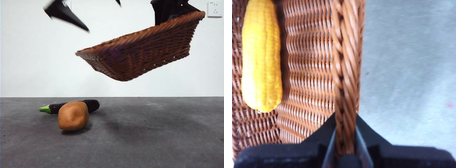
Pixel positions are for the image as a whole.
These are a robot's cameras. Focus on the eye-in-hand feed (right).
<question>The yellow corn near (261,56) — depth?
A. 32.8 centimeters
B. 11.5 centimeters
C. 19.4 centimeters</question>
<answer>C</answer>
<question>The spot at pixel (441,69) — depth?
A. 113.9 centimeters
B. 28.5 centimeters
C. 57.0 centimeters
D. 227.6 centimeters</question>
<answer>B</answer>
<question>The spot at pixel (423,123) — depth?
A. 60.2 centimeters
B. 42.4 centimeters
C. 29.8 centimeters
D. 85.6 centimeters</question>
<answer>C</answer>
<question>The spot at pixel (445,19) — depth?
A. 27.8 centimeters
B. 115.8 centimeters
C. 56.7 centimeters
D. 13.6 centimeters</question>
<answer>A</answer>
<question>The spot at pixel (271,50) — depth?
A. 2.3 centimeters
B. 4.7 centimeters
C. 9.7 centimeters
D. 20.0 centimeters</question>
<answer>D</answer>
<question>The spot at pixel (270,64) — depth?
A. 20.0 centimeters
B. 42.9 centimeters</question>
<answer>A</answer>
